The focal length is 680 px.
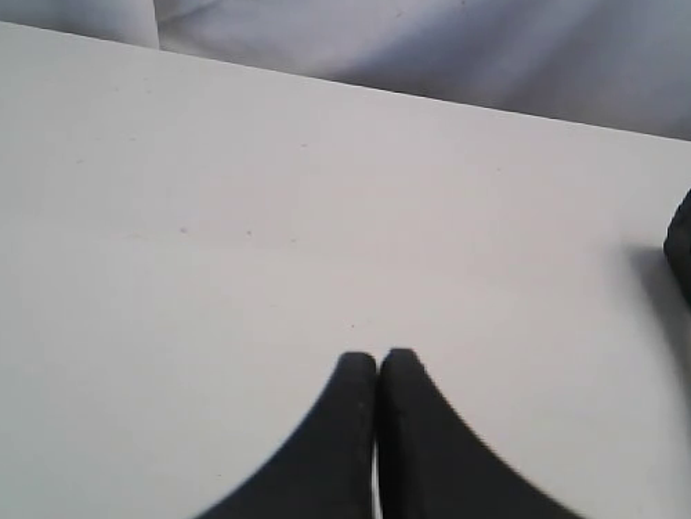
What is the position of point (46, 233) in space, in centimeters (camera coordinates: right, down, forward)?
(-18.8, -1.7, 43.9)

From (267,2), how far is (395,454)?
0.821 meters

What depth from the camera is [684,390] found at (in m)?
0.378

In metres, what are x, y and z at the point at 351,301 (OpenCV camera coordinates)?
(0.004, 0.025, 0.413)

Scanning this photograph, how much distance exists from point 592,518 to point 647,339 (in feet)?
0.469

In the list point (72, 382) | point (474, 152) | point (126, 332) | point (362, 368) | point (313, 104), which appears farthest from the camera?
point (313, 104)

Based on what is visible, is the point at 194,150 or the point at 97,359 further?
the point at 194,150

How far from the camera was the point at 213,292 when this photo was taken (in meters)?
0.407

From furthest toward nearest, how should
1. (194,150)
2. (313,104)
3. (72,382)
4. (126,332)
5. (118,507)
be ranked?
(313,104) > (194,150) > (126,332) > (72,382) > (118,507)

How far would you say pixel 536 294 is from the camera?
1.432 ft

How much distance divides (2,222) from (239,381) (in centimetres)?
20.5

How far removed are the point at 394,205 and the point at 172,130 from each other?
0.661ft

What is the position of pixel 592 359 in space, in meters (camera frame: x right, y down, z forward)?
(0.143, 0.058, 0.392)

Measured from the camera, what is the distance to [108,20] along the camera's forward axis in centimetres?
81.3

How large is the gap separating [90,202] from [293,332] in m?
0.185

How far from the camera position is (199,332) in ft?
1.241

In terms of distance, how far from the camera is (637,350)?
0.401m

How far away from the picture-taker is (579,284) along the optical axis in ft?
1.475

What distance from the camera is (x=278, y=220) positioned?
1.562 feet

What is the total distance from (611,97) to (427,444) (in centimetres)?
86.2

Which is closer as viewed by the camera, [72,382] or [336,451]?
[336,451]

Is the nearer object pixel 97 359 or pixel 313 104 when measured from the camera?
pixel 97 359

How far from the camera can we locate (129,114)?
584 mm
